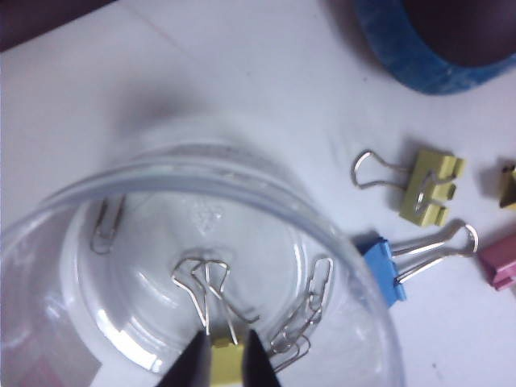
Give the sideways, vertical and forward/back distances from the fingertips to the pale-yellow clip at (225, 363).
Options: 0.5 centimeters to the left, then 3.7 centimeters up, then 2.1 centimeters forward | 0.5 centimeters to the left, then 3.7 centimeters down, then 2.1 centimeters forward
0.5 centimeters to the left, then 3.7 centimeters down, then 2.1 centimeters forward
